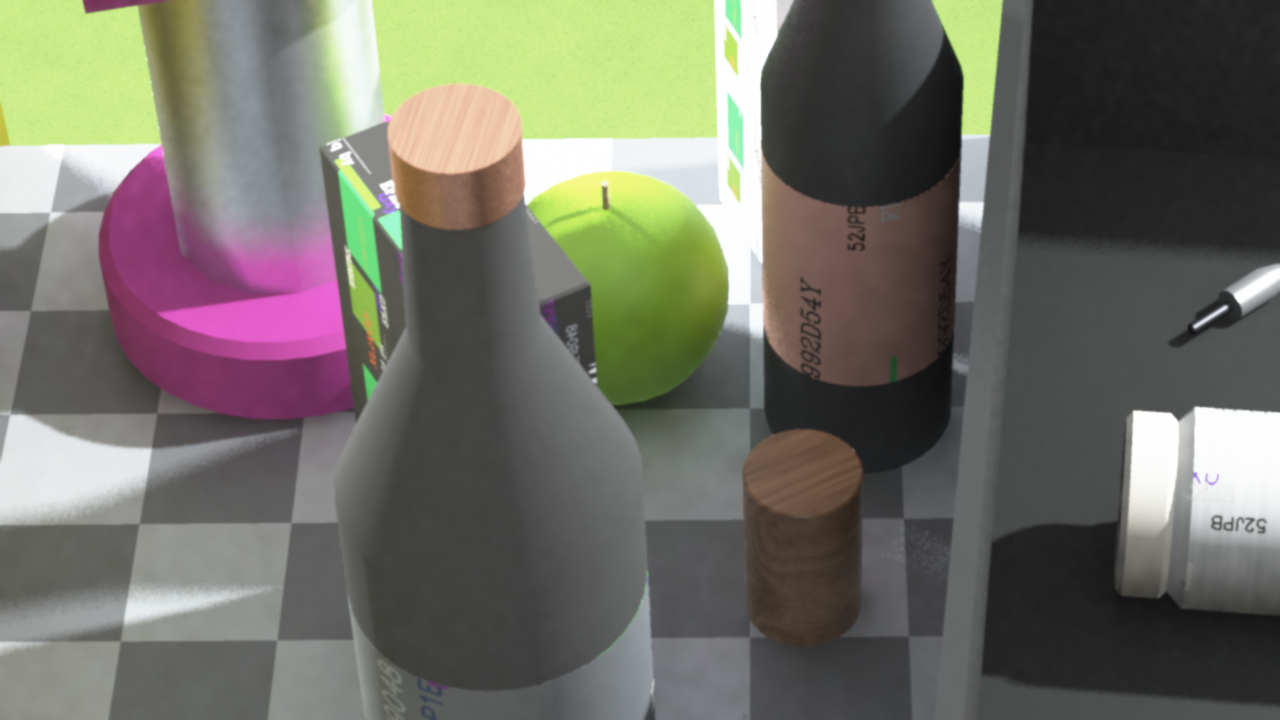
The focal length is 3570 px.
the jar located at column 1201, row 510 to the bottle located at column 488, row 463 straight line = 28 centimeters.
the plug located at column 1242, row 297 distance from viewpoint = 116 centimeters.
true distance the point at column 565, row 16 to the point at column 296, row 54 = 161 centimeters.
